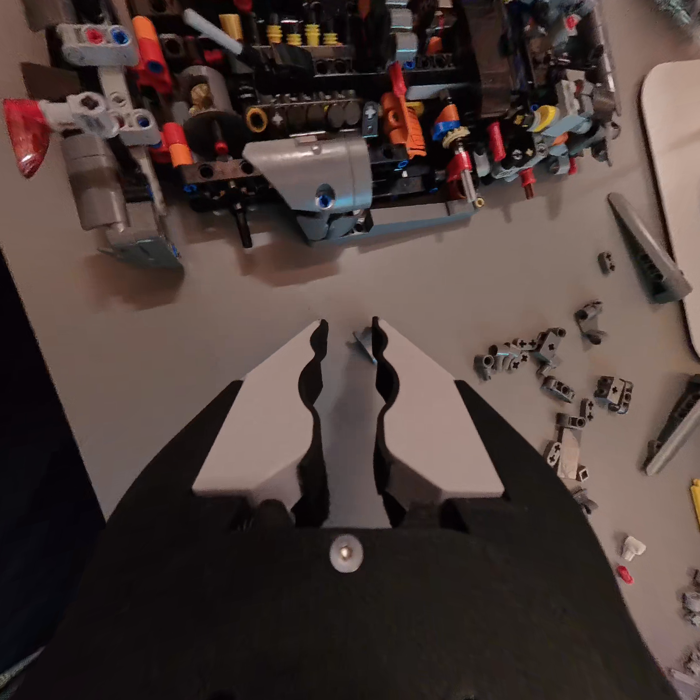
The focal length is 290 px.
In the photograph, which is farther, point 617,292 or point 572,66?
point 617,292

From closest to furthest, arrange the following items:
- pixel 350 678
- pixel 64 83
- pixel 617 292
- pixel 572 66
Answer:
pixel 350 678 < pixel 64 83 < pixel 572 66 < pixel 617 292

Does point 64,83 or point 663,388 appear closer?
point 64,83

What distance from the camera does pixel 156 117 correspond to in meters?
0.13

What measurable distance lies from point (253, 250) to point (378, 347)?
81 millimetres

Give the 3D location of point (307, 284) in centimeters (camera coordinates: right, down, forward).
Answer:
(-2.2, -3.4, 15.5)

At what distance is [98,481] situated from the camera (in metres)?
0.13

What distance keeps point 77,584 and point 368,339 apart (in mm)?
184

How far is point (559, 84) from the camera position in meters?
0.14

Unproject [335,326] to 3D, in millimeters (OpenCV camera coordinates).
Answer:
(-8, -12, 158)

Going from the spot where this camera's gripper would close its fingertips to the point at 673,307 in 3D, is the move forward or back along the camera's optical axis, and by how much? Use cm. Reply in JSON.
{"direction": "forward", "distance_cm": 6.7}

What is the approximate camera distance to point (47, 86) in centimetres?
10.0

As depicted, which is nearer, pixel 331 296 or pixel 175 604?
pixel 175 604

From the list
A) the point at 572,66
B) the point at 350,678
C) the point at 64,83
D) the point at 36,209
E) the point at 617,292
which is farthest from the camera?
the point at 617,292

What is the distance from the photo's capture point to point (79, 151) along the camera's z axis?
0.10 metres

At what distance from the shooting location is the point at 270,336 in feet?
0.49

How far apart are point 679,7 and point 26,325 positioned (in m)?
0.45

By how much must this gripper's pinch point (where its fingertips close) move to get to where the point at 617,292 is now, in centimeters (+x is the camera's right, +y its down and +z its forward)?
(18.7, -2.5, 5.3)

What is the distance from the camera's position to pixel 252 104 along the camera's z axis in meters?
0.13

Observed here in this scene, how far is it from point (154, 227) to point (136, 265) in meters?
0.03

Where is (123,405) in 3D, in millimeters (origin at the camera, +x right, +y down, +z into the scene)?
(-103, 26, 134)

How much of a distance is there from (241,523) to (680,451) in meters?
0.32

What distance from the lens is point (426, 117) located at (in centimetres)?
16.0

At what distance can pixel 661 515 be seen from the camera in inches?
8.47

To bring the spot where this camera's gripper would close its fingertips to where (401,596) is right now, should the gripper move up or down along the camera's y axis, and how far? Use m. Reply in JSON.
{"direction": "down", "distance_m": 0.052}

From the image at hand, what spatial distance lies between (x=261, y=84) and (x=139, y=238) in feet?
0.26

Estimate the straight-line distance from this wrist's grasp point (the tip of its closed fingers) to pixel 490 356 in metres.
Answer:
0.09
